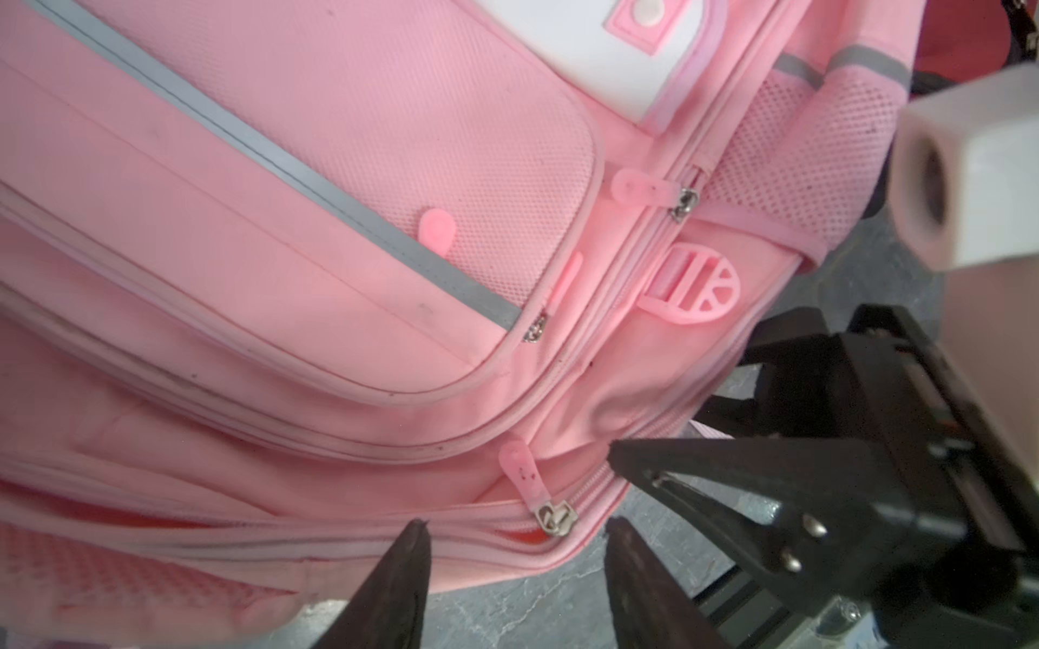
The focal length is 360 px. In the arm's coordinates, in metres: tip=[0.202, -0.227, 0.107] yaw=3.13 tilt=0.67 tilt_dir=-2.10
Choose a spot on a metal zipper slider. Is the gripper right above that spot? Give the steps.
Metal zipper slider: pixel (557, 517)
Going straight down, the gripper lands at: (461, 469)
Offset right in the picture ≈ 0.034 m
Offset up in the picture ≈ -0.016 m
Picture right, in the arm's axes = (cos(yaw), sin(yaw)) = (cos(3.13), sin(3.13)) = (-1.000, 0.012)
Picture up, in the arm's axes = (-sin(yaw), cos(yaw)) = (-0.012, -1.000)
Move = offset right × picture right + offset up × picture up = 0.034 × (-1.000, 0.012) + (-0.016) × (-0.012, -1.000) = (-0.034, 0.016) m
New position = tip + move = (0.202, -0.227) + (-0.034, 0.016) = (0.168, -0.211) m
Distance to move = √((-0.034)² + 0.016²) = 0.038 m
Lined up (within 0.02 m)? 0.038 ≥ 0.02, so no
